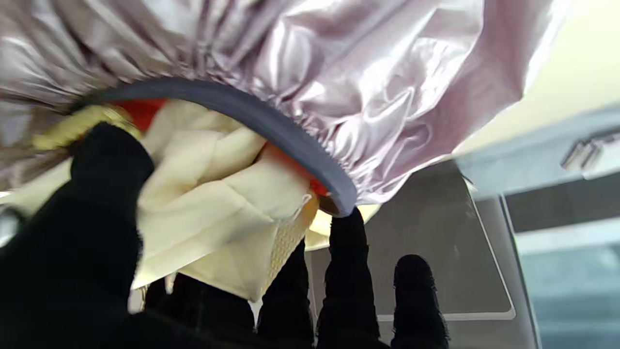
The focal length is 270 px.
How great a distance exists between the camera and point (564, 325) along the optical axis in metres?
0.328

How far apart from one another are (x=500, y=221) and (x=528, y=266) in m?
0.067

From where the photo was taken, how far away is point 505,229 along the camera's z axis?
380 millimetres

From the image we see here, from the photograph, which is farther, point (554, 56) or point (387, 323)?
point (387, 323)

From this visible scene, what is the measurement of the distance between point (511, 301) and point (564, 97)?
266mm

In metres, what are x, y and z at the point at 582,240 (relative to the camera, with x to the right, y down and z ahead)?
(0.367, 0.077, 0.335)

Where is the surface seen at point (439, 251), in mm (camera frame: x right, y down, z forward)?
(225, 114, 420)

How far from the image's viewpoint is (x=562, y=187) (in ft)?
1.166

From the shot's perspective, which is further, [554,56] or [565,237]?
[565,237]

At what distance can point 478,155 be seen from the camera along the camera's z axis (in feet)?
1.317

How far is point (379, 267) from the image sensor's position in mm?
467

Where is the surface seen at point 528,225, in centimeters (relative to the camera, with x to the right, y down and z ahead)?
(32.4, 6.3, 36.8)

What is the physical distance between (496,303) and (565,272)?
0.092m

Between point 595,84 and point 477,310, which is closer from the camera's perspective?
point 595,84

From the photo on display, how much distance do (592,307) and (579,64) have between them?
297 millimetres

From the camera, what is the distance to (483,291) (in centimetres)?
37.6

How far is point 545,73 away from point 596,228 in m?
0.243

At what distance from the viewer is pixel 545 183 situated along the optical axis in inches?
14.40

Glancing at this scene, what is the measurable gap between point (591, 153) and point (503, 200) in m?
0.117

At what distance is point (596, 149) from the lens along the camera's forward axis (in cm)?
34.0

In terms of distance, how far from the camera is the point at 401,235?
1.508ft
